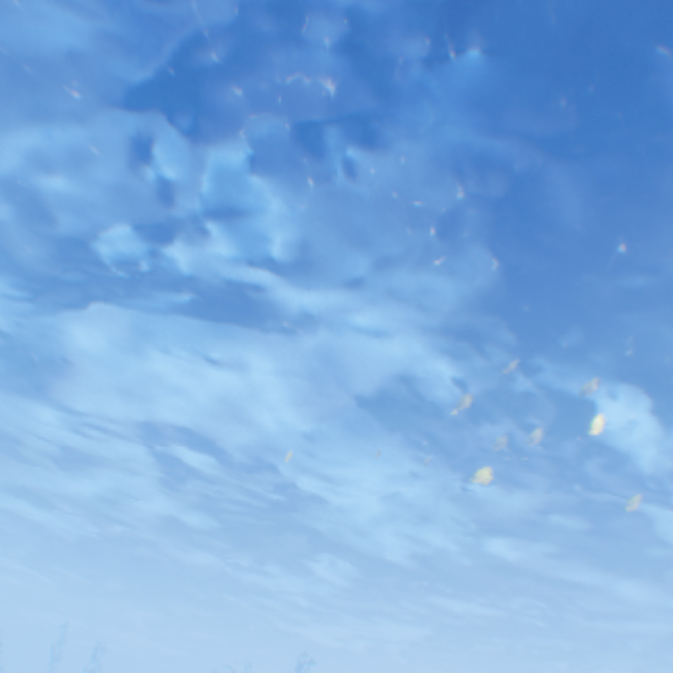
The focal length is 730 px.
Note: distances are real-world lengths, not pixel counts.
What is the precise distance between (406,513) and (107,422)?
10469 mm

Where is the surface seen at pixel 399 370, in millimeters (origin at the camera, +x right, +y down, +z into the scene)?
(1441, 943, 17009)

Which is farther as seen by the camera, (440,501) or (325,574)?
(325,574)

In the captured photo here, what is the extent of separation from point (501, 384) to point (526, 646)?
28.1m

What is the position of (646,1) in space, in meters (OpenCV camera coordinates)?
(3.55, -3.68, 9.51)

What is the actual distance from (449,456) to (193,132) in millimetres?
11659

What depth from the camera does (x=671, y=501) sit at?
65.8 feet

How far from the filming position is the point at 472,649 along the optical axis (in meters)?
41.7

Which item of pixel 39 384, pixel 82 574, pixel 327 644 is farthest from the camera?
pixel 327 644

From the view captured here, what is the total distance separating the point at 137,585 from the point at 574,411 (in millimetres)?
36034

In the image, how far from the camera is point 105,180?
13.6 meters

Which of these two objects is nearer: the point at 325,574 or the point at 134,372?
the point at 134,372

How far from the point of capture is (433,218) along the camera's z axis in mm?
12920

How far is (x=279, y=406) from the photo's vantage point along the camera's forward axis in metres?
19.6

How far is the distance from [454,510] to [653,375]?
9933mm

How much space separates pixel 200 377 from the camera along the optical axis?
19.1 metres

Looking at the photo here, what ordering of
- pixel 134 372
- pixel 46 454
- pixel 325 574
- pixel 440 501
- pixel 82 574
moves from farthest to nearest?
pixel 82 574 > pixel 325 574 > pixel 46 454 > pixel 440 501 > pixel 134 372

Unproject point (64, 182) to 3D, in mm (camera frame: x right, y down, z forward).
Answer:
(-4972, -2628, 13840)

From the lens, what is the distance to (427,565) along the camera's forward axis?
2915 cm

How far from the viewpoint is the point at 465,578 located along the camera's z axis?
2976cm

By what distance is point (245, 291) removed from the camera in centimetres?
1557

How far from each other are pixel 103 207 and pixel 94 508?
68.3ft
